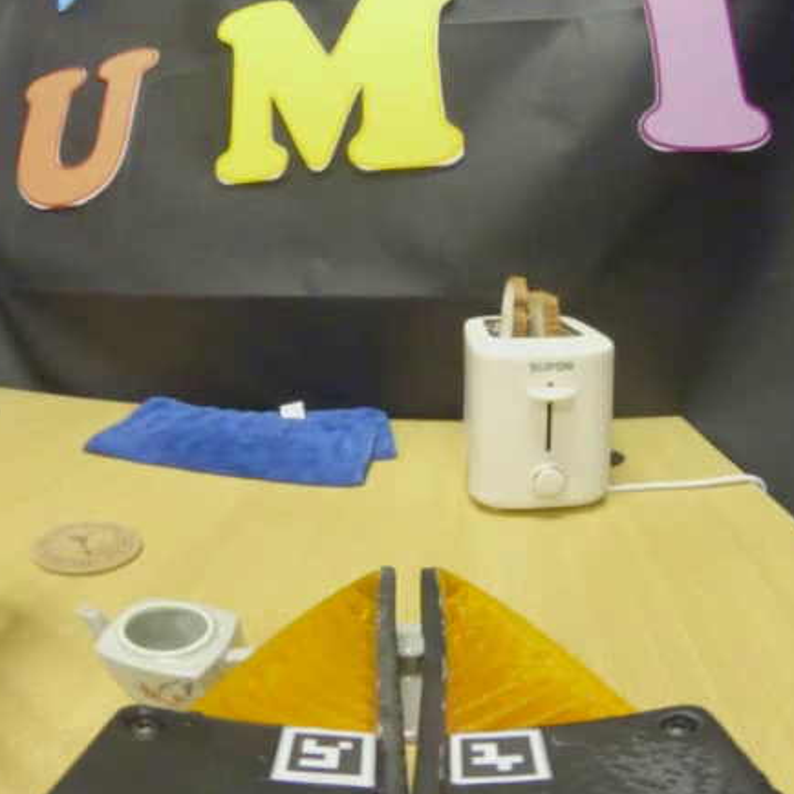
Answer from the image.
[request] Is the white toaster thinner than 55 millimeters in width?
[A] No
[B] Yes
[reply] [A] No
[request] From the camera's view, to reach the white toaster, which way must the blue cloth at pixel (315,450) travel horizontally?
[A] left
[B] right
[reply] [B] right
